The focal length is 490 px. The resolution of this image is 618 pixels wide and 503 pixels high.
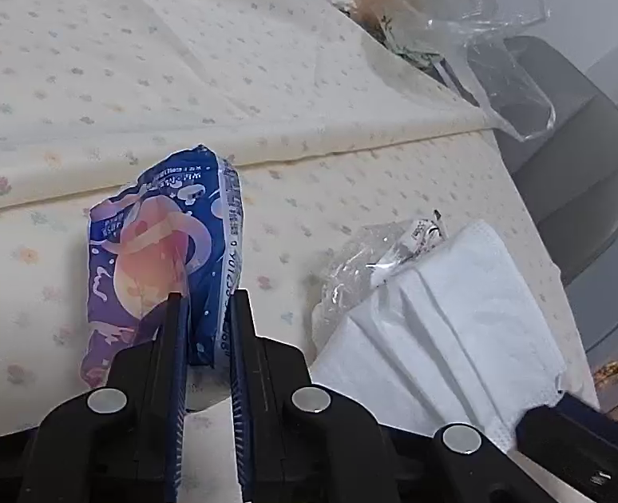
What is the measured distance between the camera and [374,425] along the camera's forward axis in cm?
8.0

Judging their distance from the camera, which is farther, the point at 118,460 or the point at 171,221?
the point at 171,221

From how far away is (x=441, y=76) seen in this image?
2.065 ft

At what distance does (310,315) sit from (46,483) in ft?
0.622

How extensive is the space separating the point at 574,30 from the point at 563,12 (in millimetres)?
64

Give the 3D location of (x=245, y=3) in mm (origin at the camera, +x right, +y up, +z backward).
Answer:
(-59, 257, -464)

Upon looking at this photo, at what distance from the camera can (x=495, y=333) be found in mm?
196

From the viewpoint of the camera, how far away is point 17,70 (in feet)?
0.760

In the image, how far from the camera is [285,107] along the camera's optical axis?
1.176ft

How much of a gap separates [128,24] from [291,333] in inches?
10.55

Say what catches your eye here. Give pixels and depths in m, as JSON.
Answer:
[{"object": "mask", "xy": [435, 325], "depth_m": 0.198}]

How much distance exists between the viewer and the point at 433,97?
58.0cm

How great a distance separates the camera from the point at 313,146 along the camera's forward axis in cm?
32.7

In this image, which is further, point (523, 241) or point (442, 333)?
point (523, 241)

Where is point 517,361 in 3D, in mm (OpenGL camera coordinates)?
(91, -48, -195)

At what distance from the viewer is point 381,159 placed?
40.0cm

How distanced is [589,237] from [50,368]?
2.568 feet

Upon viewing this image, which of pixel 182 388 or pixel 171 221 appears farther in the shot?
pixel 171 221
